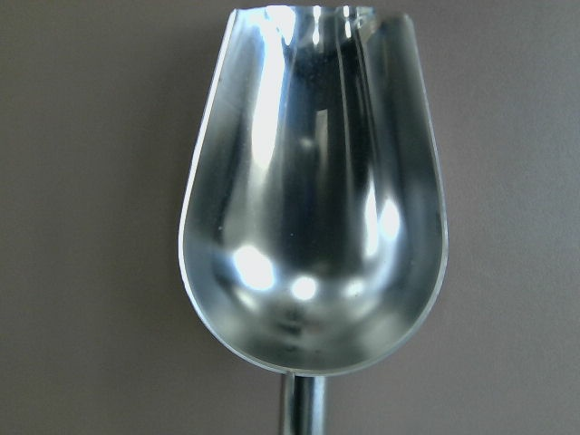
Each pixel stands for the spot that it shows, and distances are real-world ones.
* **distance from the spot at <533, 411> to the spot at <136, 74>:** 24cm
* **point-to-point distance the spot at <343, 304>–the spot at <540, 207>:** 10cm
* **the spot at <407, 201> → the spot at <328, 357> length:** 7cm
* **the spot at <169, 415> depth:** 21cm
